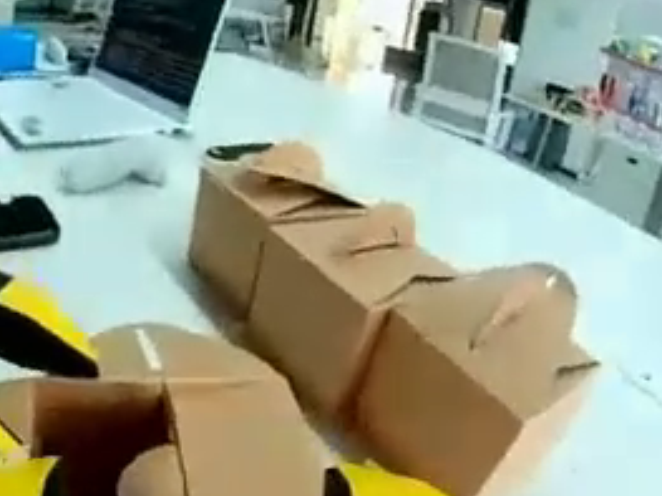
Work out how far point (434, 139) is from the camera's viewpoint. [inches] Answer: 45.4 in
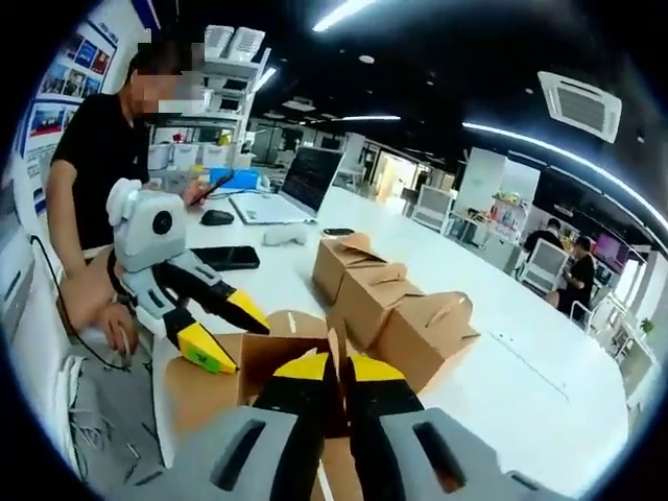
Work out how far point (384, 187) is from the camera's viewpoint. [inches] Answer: 224.2 in
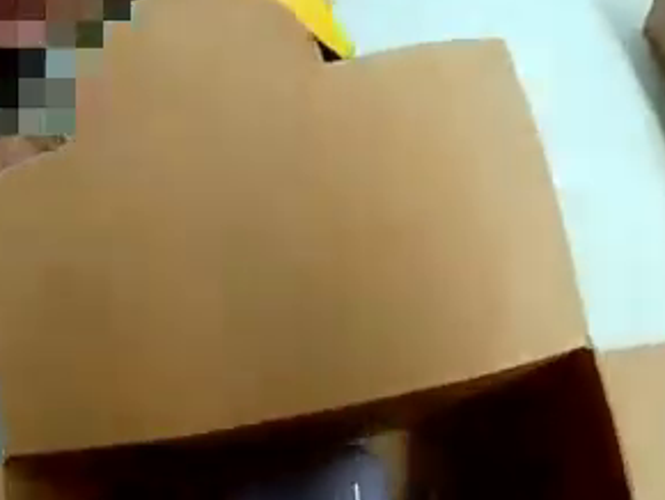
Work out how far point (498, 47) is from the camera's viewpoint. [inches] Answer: 2.6 in
